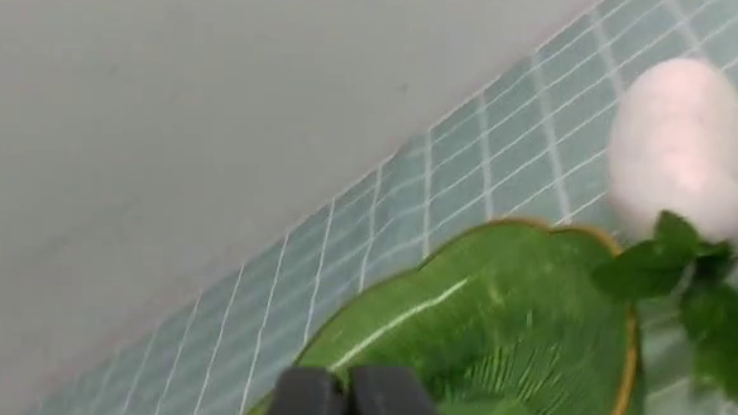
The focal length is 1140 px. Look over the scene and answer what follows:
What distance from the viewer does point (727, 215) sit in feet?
1.487

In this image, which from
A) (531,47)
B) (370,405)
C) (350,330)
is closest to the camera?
(370,405)

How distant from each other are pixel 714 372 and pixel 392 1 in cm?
41.9

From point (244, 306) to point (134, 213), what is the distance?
125mm

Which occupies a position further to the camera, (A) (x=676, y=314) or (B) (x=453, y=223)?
(B) (x=453, y=223)

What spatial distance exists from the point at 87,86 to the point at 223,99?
9.8cm

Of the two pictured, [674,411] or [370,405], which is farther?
[674,411]

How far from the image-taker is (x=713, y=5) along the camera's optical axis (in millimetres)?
647

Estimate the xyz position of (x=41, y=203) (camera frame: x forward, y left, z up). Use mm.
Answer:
(875, 253, 3)

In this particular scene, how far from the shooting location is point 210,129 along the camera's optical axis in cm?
83.6

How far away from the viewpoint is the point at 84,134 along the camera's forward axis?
0.839 m

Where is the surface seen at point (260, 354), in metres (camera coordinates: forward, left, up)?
(0.744, 0.070, -0.095)

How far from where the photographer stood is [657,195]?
45.5cm

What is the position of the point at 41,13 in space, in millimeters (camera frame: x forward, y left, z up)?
(780, 227, 135)

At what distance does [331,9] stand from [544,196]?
9.26 inches

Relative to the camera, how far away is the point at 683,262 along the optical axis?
43.0 cm

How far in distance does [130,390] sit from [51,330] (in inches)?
5.08

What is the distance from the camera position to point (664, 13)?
2.242 feet

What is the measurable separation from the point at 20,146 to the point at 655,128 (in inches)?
20.58

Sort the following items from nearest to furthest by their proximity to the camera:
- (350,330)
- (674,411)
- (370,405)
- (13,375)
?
(370,405) < (674,411) < (350,330) < (13,375)

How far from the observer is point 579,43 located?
2.430ft

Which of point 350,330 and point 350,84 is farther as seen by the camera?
point 350,84

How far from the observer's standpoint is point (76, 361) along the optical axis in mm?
965
